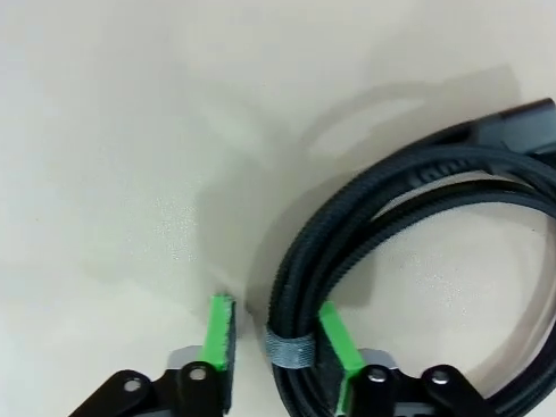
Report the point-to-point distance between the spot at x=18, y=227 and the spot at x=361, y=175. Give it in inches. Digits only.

5.3

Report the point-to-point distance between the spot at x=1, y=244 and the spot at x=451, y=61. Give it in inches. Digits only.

7.4

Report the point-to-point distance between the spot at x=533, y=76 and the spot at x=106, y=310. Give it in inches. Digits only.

7.3

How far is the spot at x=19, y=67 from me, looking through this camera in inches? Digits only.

4.9

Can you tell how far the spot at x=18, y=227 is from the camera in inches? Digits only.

5.8

